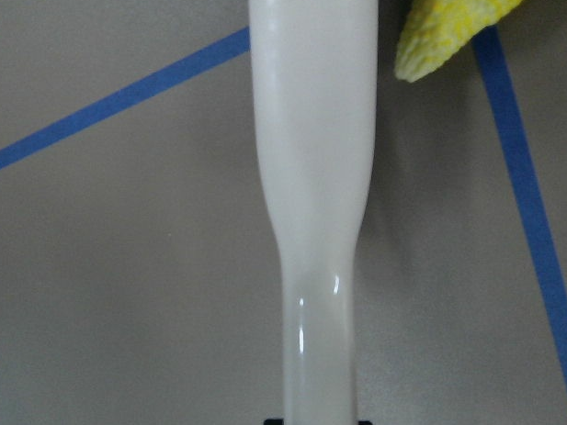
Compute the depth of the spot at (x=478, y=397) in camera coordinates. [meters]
0.21 meters or so.
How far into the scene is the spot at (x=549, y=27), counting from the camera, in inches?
Somewhere near 7 inches.
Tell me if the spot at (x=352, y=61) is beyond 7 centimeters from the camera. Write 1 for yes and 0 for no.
1
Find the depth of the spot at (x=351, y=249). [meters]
The depth is 0.13 meters.
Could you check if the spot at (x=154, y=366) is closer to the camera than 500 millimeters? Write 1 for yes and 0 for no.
1
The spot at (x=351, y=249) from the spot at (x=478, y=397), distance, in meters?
Close to 0.14 meters.
